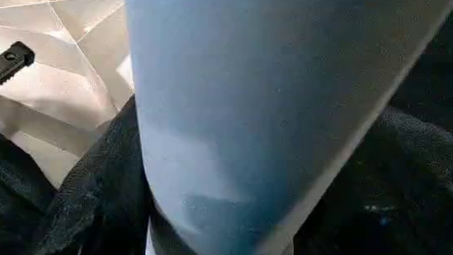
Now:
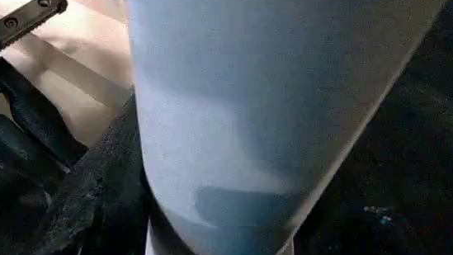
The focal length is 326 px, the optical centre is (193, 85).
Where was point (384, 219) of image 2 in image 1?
on the gripper
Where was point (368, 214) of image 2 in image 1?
on the gripper
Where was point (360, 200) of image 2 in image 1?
on the gripper
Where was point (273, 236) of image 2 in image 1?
on the gripper
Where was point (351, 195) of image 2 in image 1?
on the gripper
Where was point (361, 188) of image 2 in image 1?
on the gripper
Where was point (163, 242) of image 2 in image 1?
on the gripper
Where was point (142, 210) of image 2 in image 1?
on the gripper
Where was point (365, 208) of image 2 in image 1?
on the gripper
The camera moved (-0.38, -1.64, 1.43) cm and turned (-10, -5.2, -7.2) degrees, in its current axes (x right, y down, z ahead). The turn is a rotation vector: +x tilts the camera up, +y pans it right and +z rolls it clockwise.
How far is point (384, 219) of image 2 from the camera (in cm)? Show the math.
Match in image 1: it moves with the camera, so can't triangulate
Depth ≈ 6.1 cm
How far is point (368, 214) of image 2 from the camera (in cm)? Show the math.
Match in image 1: it moves with the camera, so can't triangulate
Depth ≈ 6.3 cm
